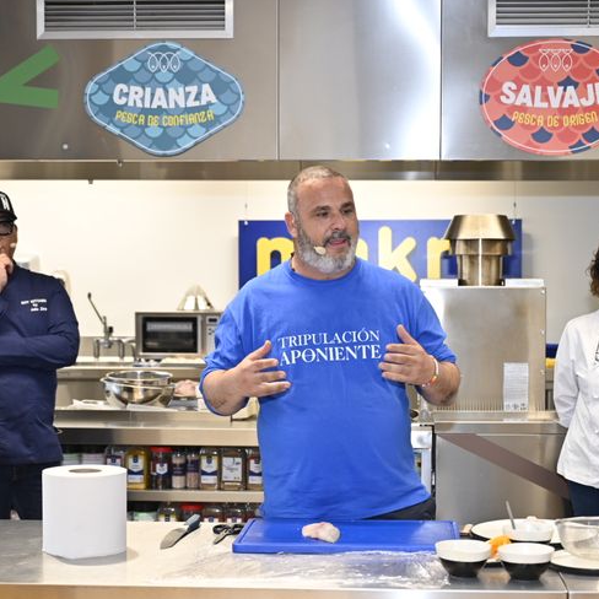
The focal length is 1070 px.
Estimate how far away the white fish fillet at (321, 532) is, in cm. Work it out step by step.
Edges: (302, 526), (340, 536)
Real size ≈ 8.9 cm
Apparent size = √((340 - 302)² + (536 - 526)²) = 39 px
Distance = focal length × real size / apparent size = 1070 × 8.9 / 39 = 244.2 cm
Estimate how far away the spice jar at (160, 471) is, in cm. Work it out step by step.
Edges: (162, 447), (160, 490)
Real size ≈ 18.6 cm
Apparent size = √((162 - 160)² + (490 - 447)²) = 43 px
Distance = focal length × real size / apparent size = 1070 × 18.6 / 43 = 462.8 cm
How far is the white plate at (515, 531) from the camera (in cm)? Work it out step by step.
Edges: (471, 528), (558, 532)
Real size ≈ 20.9 cm
Apparent size = √((558 - 471)² + (532 - 528)²) = 87 px
Distance = focal length × real size / apparent size = 1070 × 20.9 / 87 = 257.0 cm
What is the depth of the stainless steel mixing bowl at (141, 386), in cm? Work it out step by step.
Edges: (103, 386), (174, 386)
Real size ≈ 31.0 cm
Apparent size = 174 - 103 = 71 px
Distance = focal length × real size / apparent size = 1070 × 31.0 / 71 = 467.2 cm
